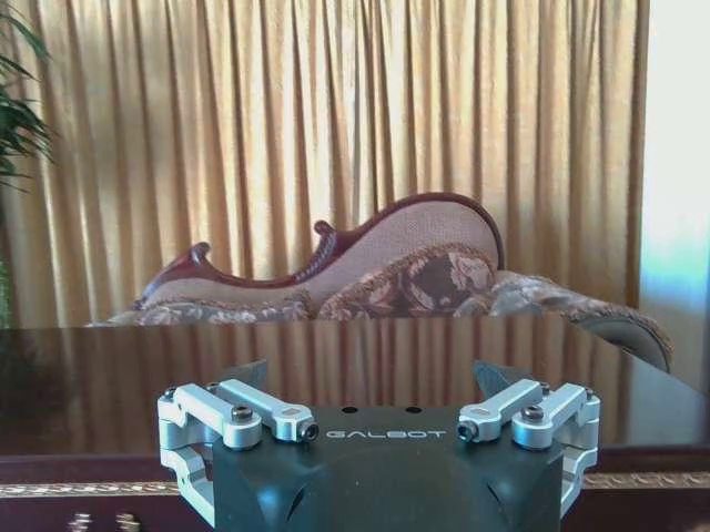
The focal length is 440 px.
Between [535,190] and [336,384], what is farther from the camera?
[535,190]

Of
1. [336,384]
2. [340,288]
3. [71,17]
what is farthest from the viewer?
[71,17]

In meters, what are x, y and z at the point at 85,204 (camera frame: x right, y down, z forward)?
(-1.528, -0.376, 2.489)

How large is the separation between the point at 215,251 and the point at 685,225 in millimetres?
2293

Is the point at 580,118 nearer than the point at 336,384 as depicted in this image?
No

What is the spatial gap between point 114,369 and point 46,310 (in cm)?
248.0

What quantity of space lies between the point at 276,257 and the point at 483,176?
127.3cm

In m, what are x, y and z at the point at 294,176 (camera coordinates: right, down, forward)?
(-0.315, -0.524, 2.455)

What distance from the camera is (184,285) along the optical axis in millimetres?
1925

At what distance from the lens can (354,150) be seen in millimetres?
2431

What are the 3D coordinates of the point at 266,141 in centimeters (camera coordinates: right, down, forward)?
(-46.9, -72.1, 243.5)

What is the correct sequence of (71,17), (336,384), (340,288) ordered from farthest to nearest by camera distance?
(71,17)
(340,288)
(336,384)

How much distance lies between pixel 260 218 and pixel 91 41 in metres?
1.346

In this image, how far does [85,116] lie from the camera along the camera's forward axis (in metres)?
2.434

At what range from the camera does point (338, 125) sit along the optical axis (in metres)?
2.427

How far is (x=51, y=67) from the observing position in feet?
7.874

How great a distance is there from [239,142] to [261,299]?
105.8 centimetres

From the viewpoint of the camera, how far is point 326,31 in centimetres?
235.5

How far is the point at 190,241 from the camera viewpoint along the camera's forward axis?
254.7cm

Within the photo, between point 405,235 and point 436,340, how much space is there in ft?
4.169

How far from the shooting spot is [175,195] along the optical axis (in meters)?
2.502

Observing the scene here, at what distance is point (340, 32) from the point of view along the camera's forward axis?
2.358 metres

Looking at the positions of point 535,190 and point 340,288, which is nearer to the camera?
point 340,288
